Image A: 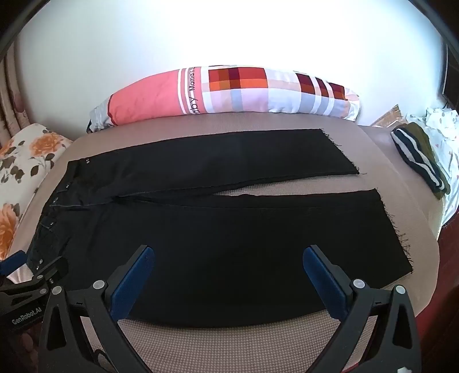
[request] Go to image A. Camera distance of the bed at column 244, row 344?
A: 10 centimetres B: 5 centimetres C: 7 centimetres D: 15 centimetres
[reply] D
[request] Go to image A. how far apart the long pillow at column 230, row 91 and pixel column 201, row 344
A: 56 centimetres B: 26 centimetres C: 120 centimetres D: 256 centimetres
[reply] A
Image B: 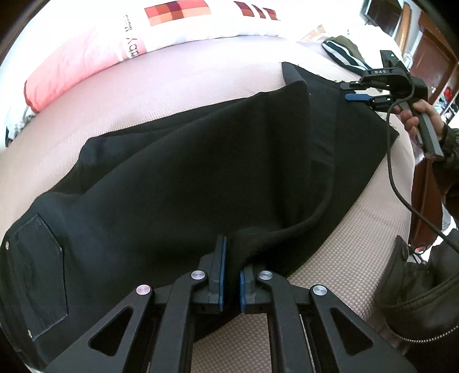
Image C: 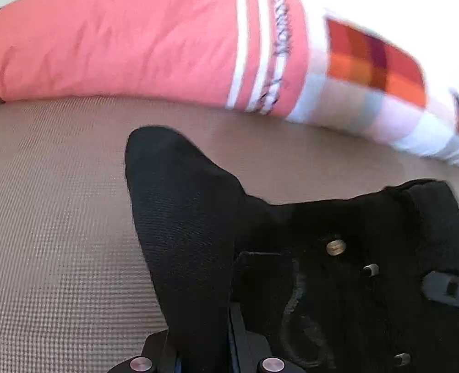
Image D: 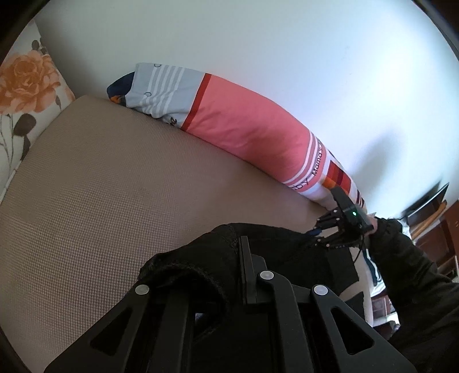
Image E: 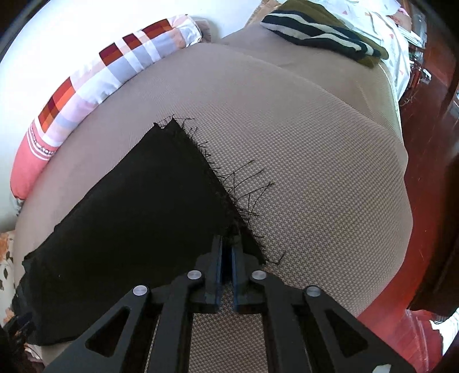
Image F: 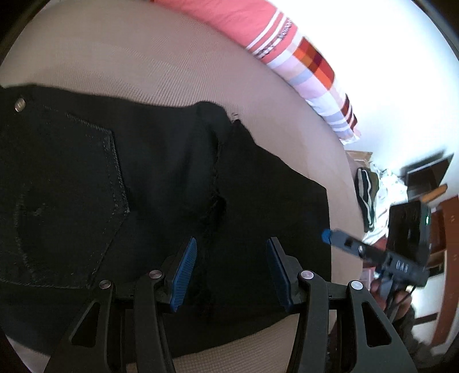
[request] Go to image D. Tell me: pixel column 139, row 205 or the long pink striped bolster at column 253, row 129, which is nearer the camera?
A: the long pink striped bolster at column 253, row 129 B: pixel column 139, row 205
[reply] B
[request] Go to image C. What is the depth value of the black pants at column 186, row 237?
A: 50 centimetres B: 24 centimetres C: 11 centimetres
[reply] C
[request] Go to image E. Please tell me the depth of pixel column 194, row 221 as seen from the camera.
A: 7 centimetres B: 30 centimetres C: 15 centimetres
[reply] C
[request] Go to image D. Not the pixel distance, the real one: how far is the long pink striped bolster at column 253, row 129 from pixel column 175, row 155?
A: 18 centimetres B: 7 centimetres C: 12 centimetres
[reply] A
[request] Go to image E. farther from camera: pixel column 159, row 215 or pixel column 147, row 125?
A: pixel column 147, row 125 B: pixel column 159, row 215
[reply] A
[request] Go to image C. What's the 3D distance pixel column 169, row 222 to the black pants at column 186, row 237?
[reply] 1 centimetre.
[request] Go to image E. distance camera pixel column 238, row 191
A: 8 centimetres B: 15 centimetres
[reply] B
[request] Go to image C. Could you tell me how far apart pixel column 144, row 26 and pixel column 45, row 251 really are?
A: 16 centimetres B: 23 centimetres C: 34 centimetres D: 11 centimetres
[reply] B
